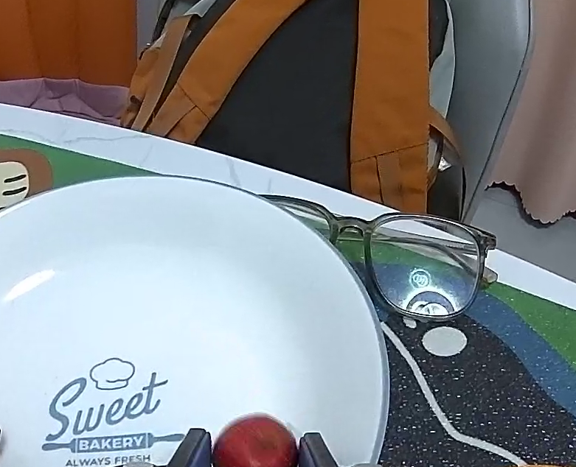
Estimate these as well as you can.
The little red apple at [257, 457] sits 12.7 cm from the camera.
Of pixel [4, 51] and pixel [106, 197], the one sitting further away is pixel [4, 51].
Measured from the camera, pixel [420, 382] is 22.0 cm away.
